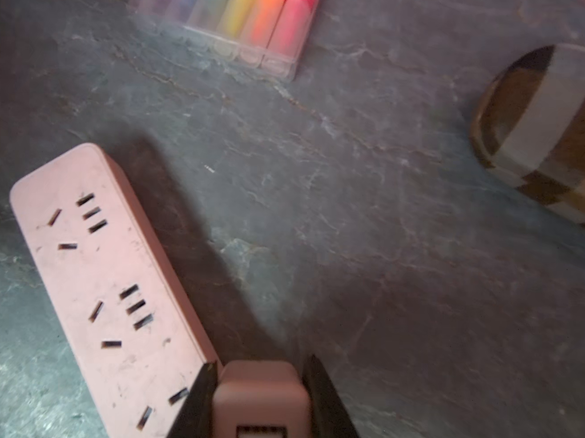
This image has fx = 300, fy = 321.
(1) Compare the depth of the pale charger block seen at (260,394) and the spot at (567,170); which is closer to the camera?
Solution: The pale charger block seen at (260,394)
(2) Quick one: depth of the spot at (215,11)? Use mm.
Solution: 157 mm
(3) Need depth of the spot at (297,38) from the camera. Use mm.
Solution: 162 mm
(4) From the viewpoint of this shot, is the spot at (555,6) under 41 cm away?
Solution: Yes
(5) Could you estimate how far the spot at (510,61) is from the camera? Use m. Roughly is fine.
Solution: 0.19 m
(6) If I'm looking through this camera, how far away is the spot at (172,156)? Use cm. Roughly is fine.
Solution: 15 cm
